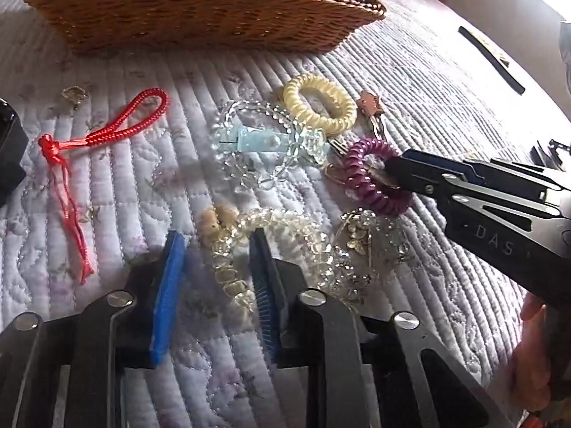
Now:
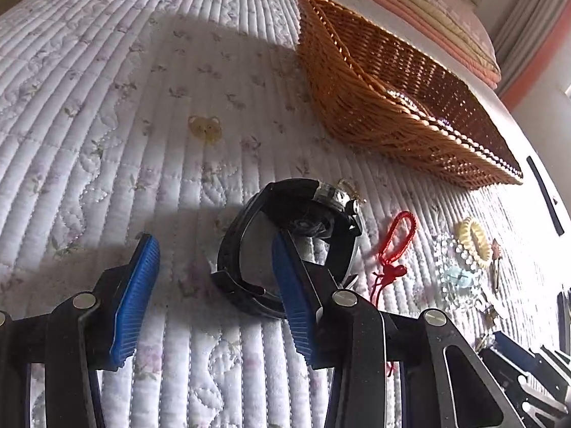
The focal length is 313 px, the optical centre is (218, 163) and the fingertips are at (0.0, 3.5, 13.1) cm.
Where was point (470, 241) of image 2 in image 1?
[308, 102]
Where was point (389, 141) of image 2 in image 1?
[128, 30]
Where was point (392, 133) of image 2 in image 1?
[117, 19]
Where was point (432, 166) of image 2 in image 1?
[225, 38]
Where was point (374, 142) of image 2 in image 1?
[114, 38]
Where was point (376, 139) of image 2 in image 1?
[112, 35]
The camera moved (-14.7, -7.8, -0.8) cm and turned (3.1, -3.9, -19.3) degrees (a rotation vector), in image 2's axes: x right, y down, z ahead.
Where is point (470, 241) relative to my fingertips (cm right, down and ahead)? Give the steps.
In image 1: (308, 102)
Lens distortion: too large to triangulate
Depth ≈ 20.1 cm
Right of the camera ≈ 22.1 cm
Down from the camera ≈ 6.8 cm
From the fingertips = (right, down, depth) - fingertips = (22.1, 6.8, 20.1) - (0.0, 3.5, 13.1) = (22.1, 3.3, 7.0) cm
Is that point where the fingertips would close? no
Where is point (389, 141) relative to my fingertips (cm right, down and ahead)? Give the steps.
In image 1: (128, 30)
Lens distortion: too large to triangulate
Depth ≈ 20.9 cm
Right of the camera ≈ 12.8 cm
Down from the camera ≈ -1.7 cm
From the fingertips = (right, down, depth) - fingertips = (12.8, -1.7, 20.9) - (0.0, 3.5, 13.1) = (12.8, -5.2, 7.8) cm
Is that point where the fingertips would close? no
